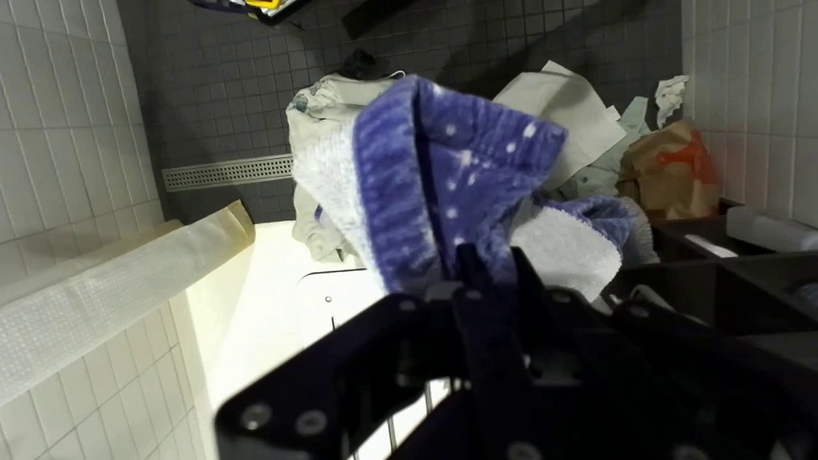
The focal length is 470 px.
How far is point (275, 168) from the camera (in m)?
1.447
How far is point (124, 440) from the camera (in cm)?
121.5
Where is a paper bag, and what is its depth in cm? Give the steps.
Position in the image: (668, 181)
Opposite edges: (647, 135), (683, 217)
Span in pixels = √((683 - 647)² + (217 - 135)²) = 90 px
True span ≈ 20.6 cm
Depth = focal length · true span / span in pixels = 470 · 20.6 / 90 = 107.6 cm
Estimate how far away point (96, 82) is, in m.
1.237
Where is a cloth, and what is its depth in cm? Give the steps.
Position in the image: (552, 94)
Opposite edges: (522, 73), (587, 164)
Span in pixels = √((587 - 522)² + (164 - 73)²) = 112 px
True span ≈ 30.3 cm
Depth = focal length · true span / span in pixels = 470 · 30.3 / 112 = 127.2 cm
